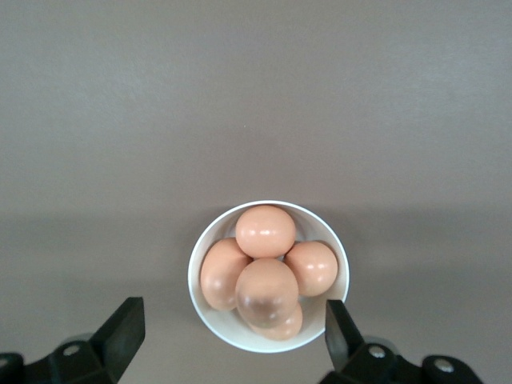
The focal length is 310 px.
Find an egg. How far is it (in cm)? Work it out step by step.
Position in the image: (312, 260)
Edges: (301, 242), (325, 290)
Span in pixels = sqrt((325 - 301)^2 + (290 - 242)^2) = 54 px
Physical span: about 3.8 cm
Distance = focal length * physical span / span in pixels = 310 * 3.8 / 54 = 21.8 cm
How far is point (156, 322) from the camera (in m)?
0.28
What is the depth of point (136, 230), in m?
0.27
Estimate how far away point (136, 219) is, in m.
0.27
